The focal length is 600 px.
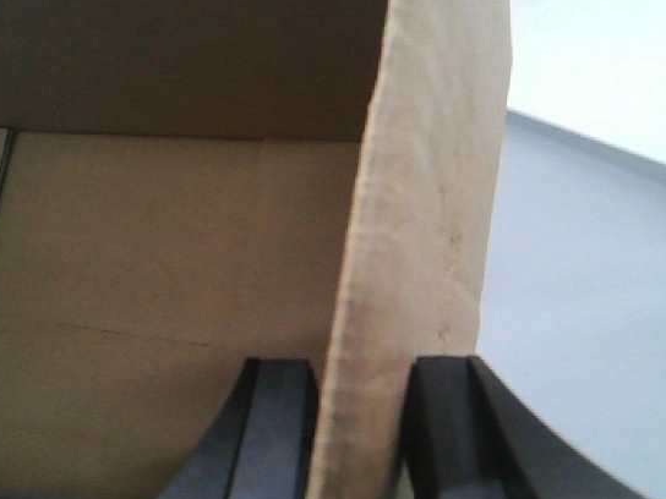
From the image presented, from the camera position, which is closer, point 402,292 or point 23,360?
point 402,292

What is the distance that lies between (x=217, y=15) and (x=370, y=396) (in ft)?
0.668

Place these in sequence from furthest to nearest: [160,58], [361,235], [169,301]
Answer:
1. [169,301]
2. [160,58]
3. [361,235]

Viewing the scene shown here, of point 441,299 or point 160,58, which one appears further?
point 160,58

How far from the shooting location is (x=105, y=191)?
0.408 m

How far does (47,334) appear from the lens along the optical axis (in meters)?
0.393

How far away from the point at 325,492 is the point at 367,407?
0.012 meters

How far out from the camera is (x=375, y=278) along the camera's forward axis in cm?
9.0

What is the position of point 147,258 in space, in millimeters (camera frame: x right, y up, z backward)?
(-115, -5, -388)

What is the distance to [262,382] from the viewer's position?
101 mm

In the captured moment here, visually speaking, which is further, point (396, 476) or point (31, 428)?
point (31, 428)

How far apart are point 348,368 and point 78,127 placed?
1.245 ft

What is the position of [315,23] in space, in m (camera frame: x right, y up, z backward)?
(-0.007, 0.088, -0.237)

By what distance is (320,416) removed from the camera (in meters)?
0.082

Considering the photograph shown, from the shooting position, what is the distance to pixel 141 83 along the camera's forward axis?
0.329m

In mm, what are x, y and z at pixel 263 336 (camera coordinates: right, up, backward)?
(-40, -50, -357)

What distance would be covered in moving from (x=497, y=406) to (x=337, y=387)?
0.026 metres

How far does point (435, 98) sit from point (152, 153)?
0.323 metres

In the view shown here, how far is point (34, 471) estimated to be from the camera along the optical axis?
371 mm

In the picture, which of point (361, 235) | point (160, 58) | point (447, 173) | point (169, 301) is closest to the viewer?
point (361, 235)

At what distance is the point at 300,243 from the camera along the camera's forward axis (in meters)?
0.362

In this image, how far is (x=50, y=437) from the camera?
14.78 inches

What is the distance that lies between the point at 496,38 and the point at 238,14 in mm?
108
